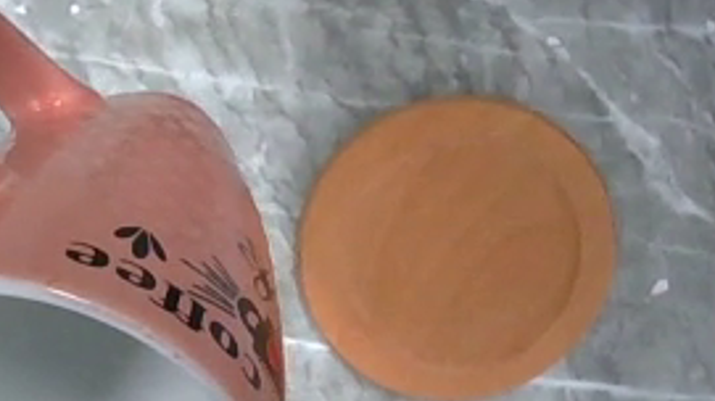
Which way, left or right, should the brown coaster near (457, 228) be dragged across the image to reach the pink cup?

left

Considering only the image's vertical axis, to reach the brown coaster near (457, 228), which way does the pink cup need to move?

up

Can you confirm whether the brown coaster near (457, 228) is narrower than 0.04 meters? Return a boolean.

false

Thinking about the pink cup, would the brown coaster near (457, 228) need to go farther away from the camera or closer to the camera to end up in the same spot?

closer

